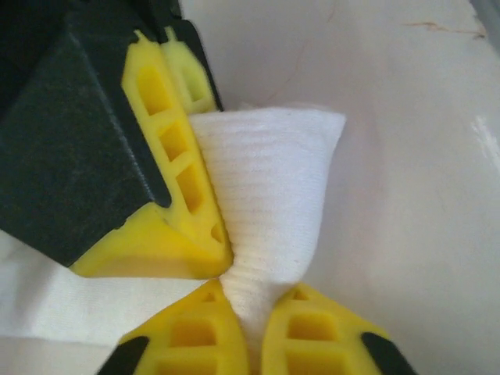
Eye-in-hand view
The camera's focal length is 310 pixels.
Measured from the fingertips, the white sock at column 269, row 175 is 4.0 centimetres away.
